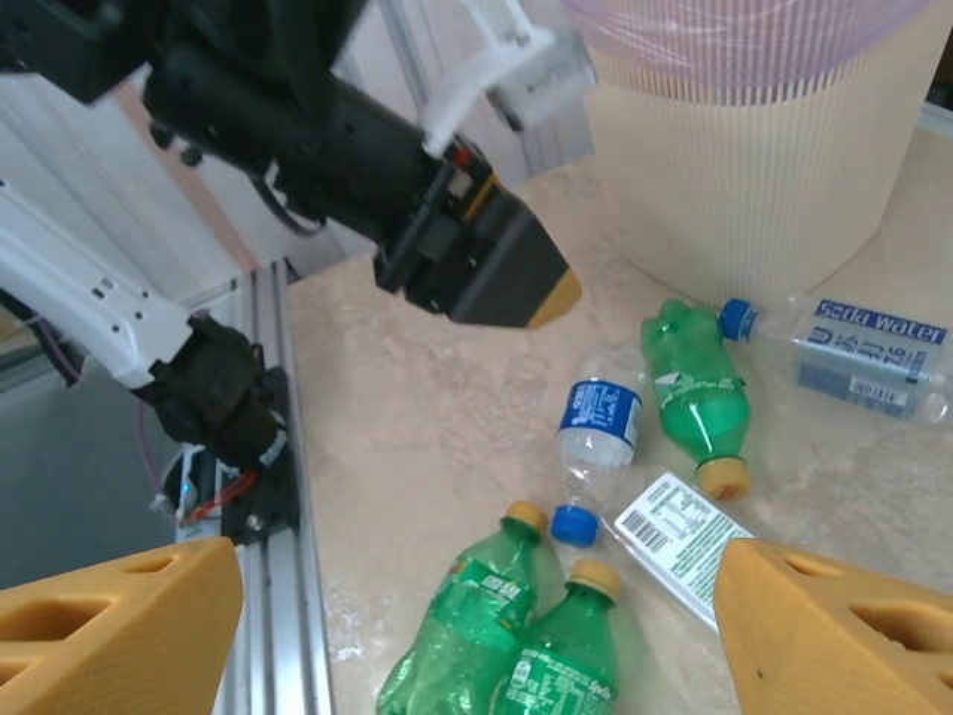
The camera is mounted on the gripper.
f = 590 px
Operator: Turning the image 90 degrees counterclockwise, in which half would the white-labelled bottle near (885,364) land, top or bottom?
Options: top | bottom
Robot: top
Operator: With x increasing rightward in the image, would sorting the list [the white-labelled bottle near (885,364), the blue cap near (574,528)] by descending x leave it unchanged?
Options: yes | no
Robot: yes
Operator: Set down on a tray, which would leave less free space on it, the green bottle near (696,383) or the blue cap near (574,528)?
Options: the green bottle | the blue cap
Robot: the green bottle
